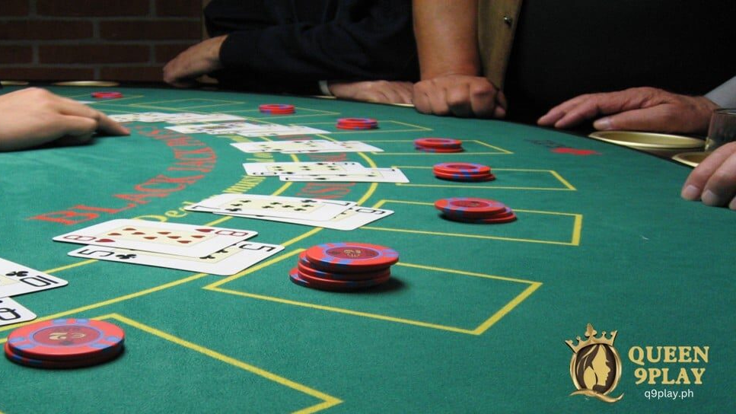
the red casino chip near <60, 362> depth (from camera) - 44.2 centimeters
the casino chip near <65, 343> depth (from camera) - 45.2 centimeters
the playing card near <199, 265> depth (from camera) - 54.9 centimeters
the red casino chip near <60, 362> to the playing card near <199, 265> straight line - 11.8 centimeters
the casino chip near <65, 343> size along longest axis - 4.0 centimeters
